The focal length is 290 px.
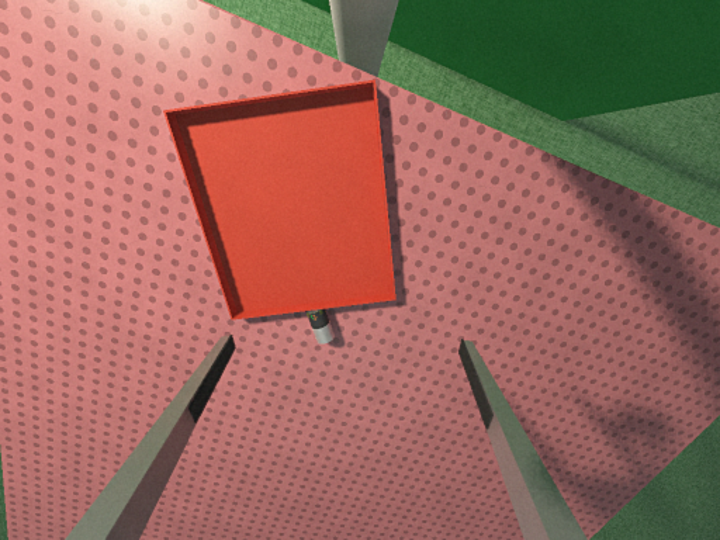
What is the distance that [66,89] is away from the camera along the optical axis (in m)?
0.314

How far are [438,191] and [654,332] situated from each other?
1.319ft

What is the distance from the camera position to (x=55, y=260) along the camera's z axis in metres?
0.382

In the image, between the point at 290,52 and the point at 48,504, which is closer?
the point at 290,52

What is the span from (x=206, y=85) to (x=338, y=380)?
1.382ft

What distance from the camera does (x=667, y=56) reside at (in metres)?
0.625

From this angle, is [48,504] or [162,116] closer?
[162,116]

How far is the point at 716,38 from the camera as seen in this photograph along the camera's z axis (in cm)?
53.6

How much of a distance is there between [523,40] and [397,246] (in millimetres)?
778

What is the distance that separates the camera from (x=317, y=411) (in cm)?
48.1

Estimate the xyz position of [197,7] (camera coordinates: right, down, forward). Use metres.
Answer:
(-0.162, -0.262, 0.291)

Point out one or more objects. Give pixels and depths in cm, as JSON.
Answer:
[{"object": "tray", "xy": [290, 197], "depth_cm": 35.5}, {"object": "battery", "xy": [321, 325], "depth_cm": 39.4}]

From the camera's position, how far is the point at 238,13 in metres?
1.034

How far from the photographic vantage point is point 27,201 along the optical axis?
35.5 cm

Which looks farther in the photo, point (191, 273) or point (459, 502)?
point (459, 502)

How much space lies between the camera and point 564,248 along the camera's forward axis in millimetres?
388

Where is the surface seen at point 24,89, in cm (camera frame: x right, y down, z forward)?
(-36.0, -19.4, 31.3)

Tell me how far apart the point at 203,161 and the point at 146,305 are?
22.2 centimetres
